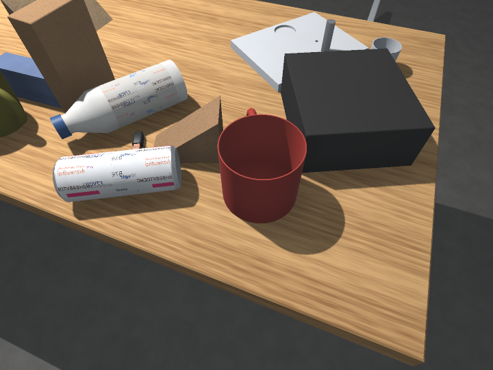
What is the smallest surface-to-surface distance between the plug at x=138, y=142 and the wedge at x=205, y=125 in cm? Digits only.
1.4
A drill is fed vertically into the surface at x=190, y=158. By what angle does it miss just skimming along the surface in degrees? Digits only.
0
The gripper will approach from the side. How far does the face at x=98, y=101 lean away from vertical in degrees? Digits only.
59
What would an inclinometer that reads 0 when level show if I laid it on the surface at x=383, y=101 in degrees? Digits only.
0
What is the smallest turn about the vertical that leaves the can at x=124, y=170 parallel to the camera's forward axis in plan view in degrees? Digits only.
82
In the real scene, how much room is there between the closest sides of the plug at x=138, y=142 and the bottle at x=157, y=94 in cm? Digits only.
1.6
